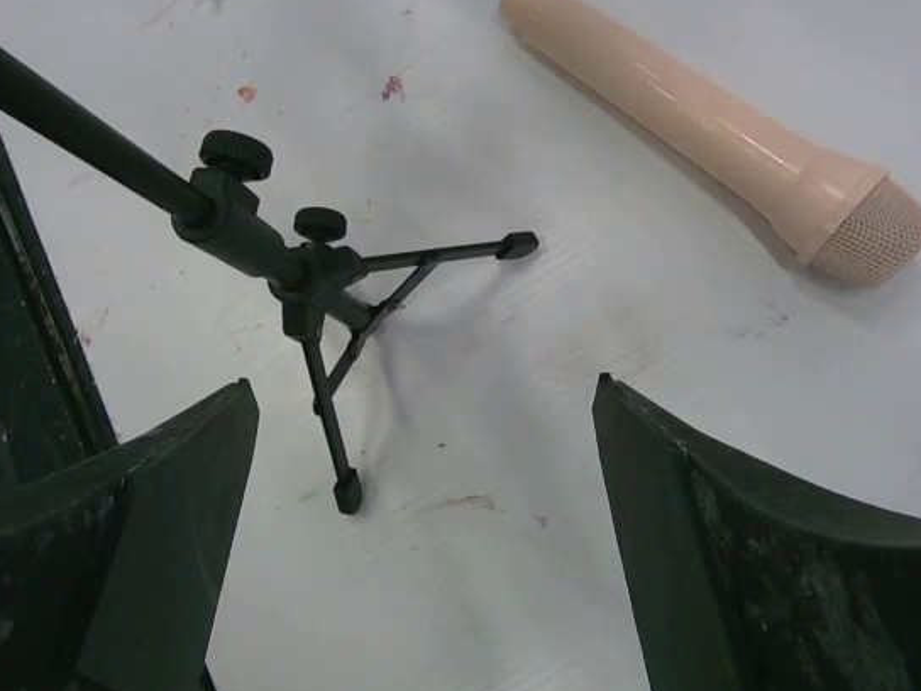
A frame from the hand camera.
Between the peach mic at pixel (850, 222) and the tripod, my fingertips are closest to the tripod.
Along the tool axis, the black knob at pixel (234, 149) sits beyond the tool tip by 84mm.
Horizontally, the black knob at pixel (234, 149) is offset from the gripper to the left.
